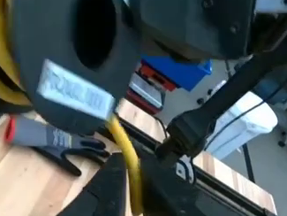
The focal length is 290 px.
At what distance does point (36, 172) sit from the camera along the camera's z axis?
490mm

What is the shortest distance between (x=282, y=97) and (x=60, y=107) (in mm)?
2971

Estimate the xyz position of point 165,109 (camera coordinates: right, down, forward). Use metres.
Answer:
(0.180, 0.014, 2.507)

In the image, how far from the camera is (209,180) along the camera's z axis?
0.753 m

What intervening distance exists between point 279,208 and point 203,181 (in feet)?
6.905

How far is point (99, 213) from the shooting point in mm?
61

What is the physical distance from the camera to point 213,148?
200.7 cm

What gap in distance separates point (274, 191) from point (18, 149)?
2.648 meters

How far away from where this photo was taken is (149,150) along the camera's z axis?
70.4 cm

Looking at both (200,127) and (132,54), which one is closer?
(132,54)

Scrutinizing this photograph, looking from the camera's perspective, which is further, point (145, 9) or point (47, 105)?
point (145, 9)

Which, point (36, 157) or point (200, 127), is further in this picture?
point (200, 127)

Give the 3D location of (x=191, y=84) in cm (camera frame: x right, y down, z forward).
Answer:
(33.2, -16.6, 212.1)

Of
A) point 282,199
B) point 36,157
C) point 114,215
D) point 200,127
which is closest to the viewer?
point 114,215

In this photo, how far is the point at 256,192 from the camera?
0.872 meters

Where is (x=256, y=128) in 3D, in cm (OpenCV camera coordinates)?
(67.2, 12.8, 181.7)

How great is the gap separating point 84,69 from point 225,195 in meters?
0.753

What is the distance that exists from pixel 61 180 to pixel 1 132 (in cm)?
14.4

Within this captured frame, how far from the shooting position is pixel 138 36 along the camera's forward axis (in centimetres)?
11.6

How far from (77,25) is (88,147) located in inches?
20.73

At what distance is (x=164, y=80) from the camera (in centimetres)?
222.0

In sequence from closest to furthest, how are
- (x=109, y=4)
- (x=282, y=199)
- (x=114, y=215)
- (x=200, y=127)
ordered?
(x=114, y=215) < (x=109, y=4) < (x=200, y=127) < (x=282, y=199)

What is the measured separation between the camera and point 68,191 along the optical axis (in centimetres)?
50.3
